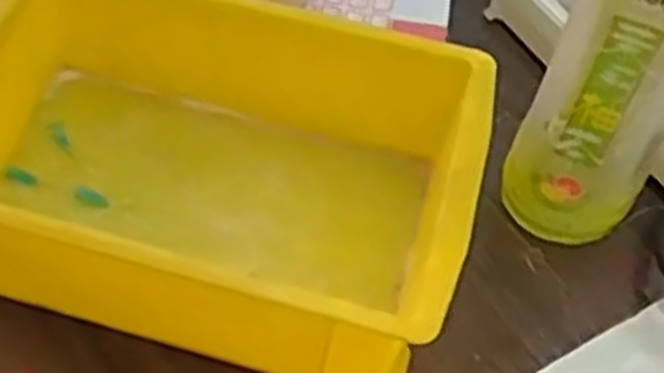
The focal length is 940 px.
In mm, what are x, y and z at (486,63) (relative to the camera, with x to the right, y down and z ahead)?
(73, -58, 468)

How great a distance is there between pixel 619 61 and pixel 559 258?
118mm

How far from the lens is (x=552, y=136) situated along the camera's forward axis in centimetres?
45.6

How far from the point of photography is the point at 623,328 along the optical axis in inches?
18.27

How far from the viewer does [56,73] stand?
0.518 m

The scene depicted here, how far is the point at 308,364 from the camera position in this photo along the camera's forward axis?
39.8 centimetres

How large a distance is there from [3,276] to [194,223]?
0.338 ft

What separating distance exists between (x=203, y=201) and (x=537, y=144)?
0.549ft

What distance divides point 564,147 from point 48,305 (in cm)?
25.1

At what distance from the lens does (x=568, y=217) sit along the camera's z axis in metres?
0.471

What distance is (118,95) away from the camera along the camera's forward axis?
0.520m

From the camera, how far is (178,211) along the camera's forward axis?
1.560ft

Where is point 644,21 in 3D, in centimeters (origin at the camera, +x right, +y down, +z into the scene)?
(12.5, -6.6, 40.1)

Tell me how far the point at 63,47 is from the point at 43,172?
0.238 feet

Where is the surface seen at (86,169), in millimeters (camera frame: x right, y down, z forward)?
(-128, -9, 484)

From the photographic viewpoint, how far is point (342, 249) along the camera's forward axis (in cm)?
47.9

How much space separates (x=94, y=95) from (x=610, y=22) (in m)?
0.273

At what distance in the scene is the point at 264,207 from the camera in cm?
48.2
